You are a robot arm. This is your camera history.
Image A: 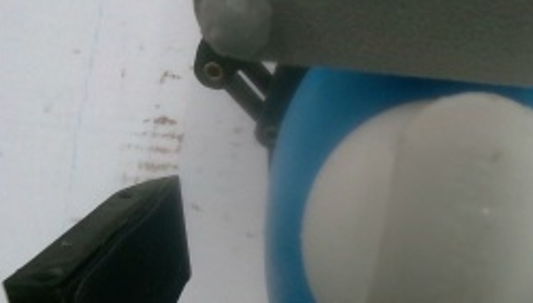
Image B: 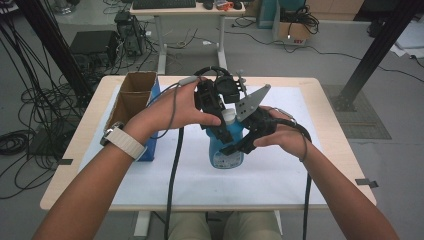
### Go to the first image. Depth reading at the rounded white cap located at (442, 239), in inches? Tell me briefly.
2.4 in, roughly.

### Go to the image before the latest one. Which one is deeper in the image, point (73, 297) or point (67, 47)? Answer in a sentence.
Point (67, 47) is the more distant one.

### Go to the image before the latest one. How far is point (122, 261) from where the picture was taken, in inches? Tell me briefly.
3.0 in, roughly.

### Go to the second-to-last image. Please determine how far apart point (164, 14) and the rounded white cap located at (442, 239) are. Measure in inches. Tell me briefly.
Looks like 13.3 in.

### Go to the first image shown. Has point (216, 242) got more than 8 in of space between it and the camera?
Yes

